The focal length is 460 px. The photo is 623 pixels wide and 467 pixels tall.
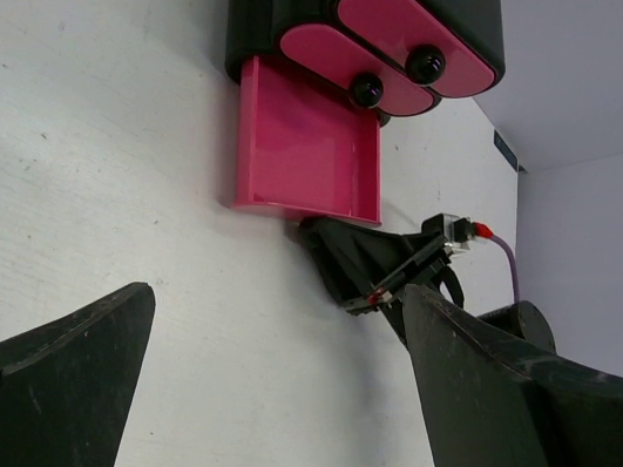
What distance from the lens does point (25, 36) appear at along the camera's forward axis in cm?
29.4

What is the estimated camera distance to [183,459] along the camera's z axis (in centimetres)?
33.4

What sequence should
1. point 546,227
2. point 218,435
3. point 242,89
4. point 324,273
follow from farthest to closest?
point 546,227
point 324,273
point 242,89
point 218,435

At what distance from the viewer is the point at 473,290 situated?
0.71 meters

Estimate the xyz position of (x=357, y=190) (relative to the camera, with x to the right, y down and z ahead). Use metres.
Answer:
(0.048, -0.045, 0.495)

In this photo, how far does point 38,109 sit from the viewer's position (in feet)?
0.97

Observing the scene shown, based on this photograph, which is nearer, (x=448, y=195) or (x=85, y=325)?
(x=85, y=325)

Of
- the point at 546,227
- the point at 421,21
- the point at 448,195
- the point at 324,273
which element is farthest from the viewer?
the point at 546,227

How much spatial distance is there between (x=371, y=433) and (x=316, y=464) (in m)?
0.09

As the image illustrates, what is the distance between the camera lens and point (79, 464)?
9.8 cm

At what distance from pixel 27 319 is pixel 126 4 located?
0.24m

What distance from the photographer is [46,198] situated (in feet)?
0.95

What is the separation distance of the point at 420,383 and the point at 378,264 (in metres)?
0.29

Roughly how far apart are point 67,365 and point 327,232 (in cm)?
33.5

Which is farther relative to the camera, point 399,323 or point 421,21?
point 399,323

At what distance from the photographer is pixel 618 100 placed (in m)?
0.74

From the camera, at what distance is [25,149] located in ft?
0.94

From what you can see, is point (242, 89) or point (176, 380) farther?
point (242, 89)

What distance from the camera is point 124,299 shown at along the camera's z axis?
0.411ft

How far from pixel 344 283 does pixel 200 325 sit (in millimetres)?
151

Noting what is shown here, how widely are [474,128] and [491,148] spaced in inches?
2.53

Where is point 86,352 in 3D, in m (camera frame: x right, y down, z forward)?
(-0.051, 0.027, 0.102)

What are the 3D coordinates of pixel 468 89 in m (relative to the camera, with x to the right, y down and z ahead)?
(0.139, -0.127, 0.415)
